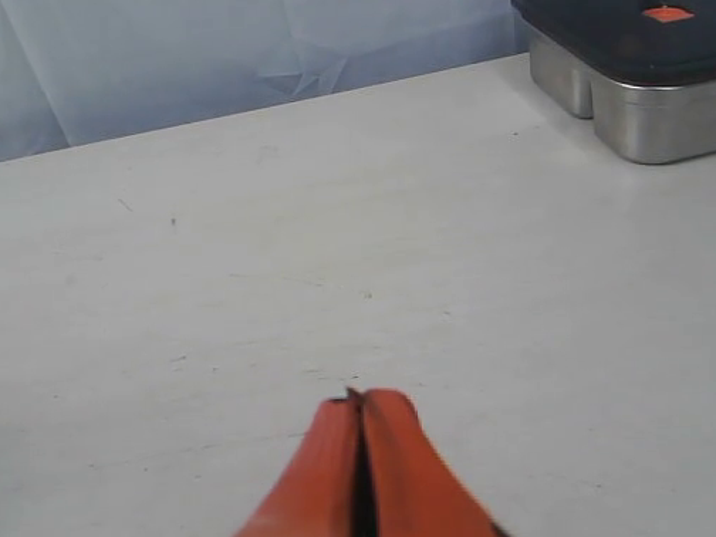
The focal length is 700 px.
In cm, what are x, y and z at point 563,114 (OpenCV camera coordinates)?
(16.4, -12.3, 56.0)

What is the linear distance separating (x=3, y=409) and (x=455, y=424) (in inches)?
9.53

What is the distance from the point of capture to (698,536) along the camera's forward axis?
267 mm

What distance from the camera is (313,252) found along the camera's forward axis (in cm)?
45.7

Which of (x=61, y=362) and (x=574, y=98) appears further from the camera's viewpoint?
(x=574, y=98)

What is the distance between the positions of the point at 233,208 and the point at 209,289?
98 millimetres

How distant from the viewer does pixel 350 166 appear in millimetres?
544

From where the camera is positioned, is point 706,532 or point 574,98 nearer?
point 706,532

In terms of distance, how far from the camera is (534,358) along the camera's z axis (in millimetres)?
352

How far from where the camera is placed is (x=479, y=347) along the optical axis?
0.364 metres

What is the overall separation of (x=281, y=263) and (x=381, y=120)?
210 millimetres

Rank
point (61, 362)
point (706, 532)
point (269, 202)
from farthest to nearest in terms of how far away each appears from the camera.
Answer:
point (269, 202) → point (61, 362) → point (706, 532)

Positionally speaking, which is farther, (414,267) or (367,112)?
(367,112)

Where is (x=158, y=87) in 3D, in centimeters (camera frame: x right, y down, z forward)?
(-19.8, -18.0, 69.6)

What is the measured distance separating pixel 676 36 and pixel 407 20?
0.286m

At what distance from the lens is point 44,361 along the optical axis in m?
0.409

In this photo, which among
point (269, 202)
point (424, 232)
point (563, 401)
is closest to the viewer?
point (563, 401)

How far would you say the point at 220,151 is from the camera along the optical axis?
1.976 ft

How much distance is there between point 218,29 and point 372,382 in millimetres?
451

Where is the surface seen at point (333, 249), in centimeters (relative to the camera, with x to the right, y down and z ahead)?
(-1.6, -1.3, 45.6)

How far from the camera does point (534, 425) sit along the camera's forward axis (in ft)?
1.047

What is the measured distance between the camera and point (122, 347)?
0.408 metres

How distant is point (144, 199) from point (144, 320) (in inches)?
6.16
